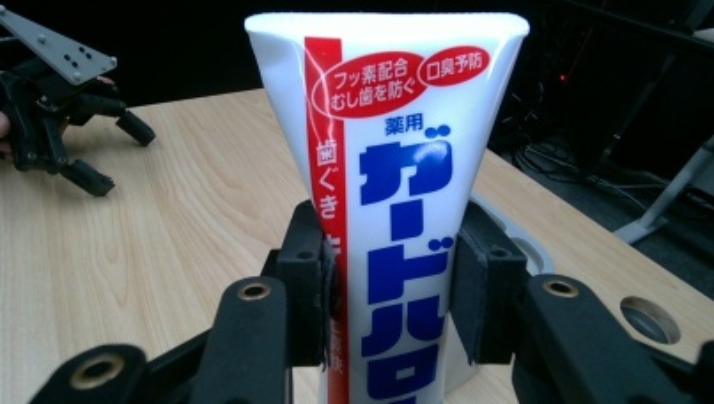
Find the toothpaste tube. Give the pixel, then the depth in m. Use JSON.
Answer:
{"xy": [404, 233], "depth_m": 0.081}

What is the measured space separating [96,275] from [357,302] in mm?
313

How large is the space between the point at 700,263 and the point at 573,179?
0.547 m

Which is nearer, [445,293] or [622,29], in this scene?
[445,293]

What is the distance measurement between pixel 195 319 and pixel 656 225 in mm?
1798

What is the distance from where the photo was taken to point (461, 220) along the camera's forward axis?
3.31 inches

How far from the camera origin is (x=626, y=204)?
1.670 metres

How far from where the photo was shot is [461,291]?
84mm

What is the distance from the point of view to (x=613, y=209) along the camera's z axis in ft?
5.350

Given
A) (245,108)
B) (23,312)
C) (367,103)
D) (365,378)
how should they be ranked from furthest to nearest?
(245,108), (23,312), (365,378), (367,103)

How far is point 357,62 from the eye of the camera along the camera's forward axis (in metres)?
0.067

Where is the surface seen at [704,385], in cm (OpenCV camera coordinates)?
(5.2, 2.7, 5.8)

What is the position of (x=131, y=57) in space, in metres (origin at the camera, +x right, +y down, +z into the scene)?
(-0.603, -0.387, 1.016)

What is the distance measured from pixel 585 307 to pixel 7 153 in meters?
0.512

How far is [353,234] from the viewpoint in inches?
3.15

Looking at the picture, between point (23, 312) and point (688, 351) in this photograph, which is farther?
point (688, 351)

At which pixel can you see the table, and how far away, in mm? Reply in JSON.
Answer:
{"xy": [156, 252], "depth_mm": 338}

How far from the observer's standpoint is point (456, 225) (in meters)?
0.083

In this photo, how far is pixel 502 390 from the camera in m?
0.284
